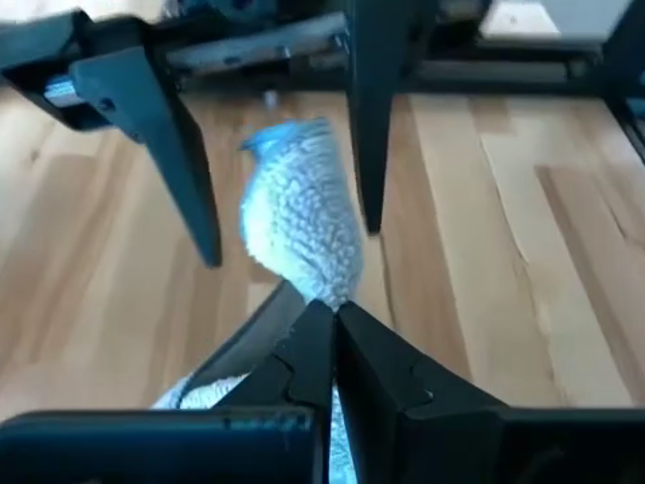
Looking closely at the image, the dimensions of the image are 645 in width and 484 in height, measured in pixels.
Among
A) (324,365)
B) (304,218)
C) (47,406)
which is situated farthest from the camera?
(47,406)

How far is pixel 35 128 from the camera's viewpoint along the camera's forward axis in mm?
353

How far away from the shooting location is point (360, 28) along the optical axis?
0.142m

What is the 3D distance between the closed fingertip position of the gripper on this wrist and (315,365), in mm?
40

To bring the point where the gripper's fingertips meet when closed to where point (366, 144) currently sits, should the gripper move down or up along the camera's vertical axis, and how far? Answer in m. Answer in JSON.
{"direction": "up", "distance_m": 0.054}

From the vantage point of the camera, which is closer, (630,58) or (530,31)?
(630,58)

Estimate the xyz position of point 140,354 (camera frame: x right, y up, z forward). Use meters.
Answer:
(-0.106, -0.065, 0.246)

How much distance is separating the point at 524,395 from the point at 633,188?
0.692 ft

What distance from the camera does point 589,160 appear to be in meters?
0.370

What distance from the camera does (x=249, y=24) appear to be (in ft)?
0.492

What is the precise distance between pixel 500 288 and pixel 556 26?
379mm

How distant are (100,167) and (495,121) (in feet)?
1.101

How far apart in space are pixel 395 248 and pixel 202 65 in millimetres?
190

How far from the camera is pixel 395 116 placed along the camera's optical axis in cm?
38.9

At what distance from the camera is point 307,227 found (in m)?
0.128

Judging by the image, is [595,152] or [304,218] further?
[595,152]

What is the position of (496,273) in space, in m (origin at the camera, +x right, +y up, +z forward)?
(0.116, -0.021, 0.297)

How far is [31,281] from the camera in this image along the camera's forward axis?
0.882 ft

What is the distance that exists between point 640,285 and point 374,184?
0.244 metres

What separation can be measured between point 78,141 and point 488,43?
0.383 meters

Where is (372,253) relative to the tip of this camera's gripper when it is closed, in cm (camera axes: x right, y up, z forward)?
(3.0, 1.2, 19.0)

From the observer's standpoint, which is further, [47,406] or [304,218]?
[47,406]

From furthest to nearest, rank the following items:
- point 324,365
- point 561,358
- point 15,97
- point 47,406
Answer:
point 15,97, point 561,358, point 47,406, point 324,365

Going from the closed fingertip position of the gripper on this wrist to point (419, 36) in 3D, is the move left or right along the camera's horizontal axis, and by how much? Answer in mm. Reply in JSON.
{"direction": "right", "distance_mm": 31}

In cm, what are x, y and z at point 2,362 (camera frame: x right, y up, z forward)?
(-18.4, -6.9, 23.7)

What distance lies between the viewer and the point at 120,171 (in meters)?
0.330

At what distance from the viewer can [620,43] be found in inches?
15.02
